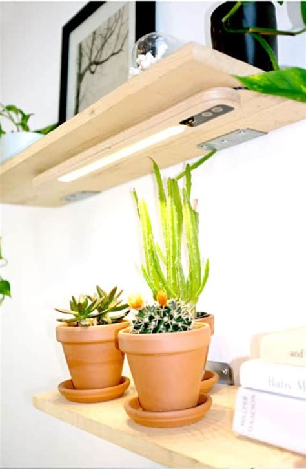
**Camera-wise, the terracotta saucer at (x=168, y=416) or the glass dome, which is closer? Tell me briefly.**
Closer: the terracotta saucer

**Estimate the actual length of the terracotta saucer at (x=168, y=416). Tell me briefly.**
96 mm or so.

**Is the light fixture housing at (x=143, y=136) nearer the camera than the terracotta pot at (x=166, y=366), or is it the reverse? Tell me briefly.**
The terracotta pot, by the look of it.

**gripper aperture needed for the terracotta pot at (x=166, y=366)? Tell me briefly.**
I'd put it at 104 mm.

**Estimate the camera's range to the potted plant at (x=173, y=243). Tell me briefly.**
The camera is 939 mm from the potted plant at (x=173, y=243).

